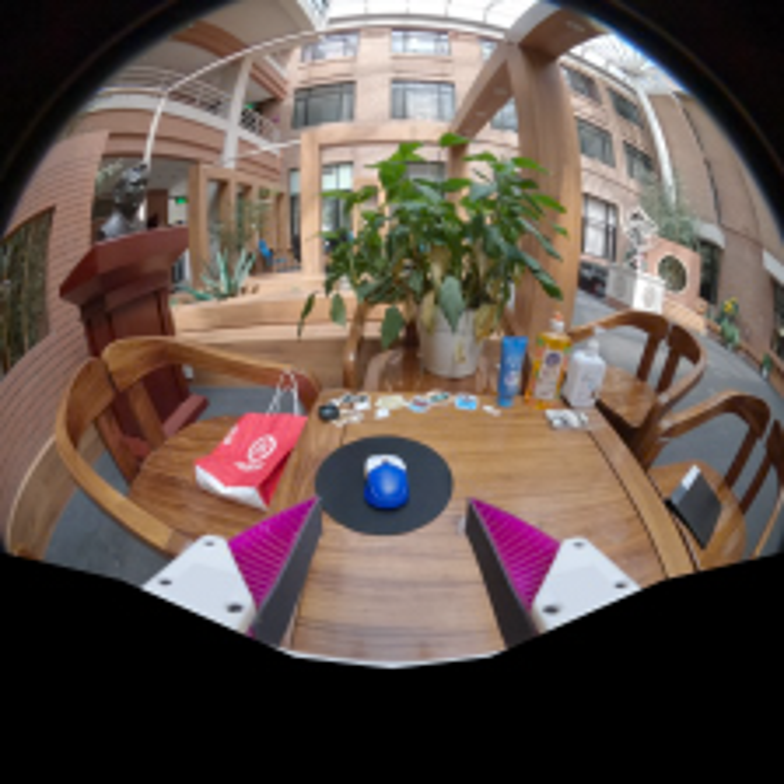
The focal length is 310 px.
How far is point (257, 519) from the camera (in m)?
0.56
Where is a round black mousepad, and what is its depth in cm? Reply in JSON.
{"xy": [341, 477], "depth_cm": 46.9}
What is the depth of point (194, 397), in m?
1.56
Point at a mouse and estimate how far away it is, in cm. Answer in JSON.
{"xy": [386, 477], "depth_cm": 41.5}
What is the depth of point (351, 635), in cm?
24.8
